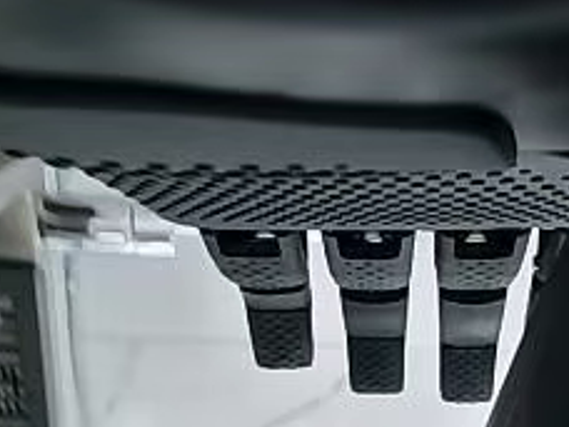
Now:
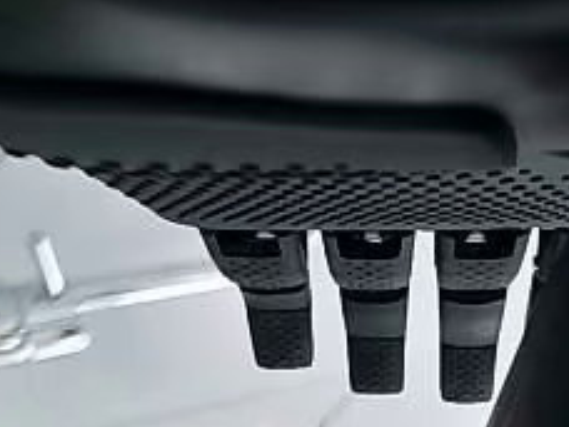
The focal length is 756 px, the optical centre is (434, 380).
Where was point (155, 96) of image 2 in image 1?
on the gripper
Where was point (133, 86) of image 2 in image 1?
on the gripper
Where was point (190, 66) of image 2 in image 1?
on the gripper
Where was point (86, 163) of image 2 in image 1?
on the gripper
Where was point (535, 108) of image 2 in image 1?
on the gripper
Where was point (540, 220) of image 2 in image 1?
on the gripper
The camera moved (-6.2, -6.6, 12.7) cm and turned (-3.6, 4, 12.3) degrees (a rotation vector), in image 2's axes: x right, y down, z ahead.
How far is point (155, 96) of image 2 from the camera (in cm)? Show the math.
In image 1: it moves with the camera, so can't triangulate
Depth by eye ~ 6.5 cm
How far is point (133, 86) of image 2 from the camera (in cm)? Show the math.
In image 1: it moves with the camera, so can't triangulate
Depth by eye ~ 6.4 cm
